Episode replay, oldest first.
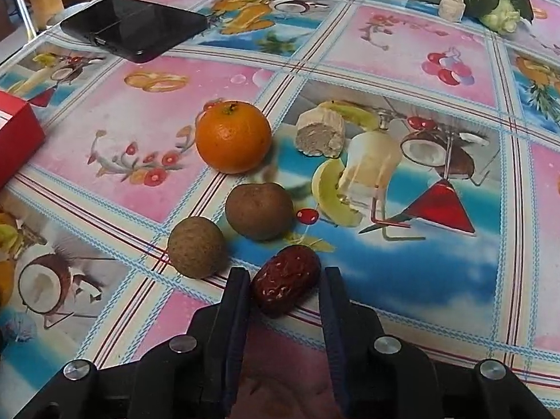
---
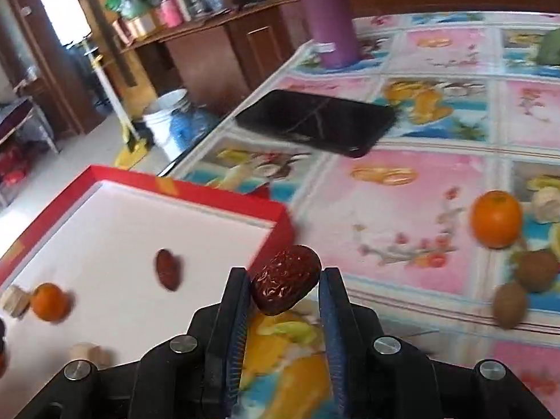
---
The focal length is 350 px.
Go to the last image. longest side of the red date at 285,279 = 1.1 inches
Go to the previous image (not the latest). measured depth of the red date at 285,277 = 4.7 inches
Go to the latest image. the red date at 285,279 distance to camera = 4.7 inches
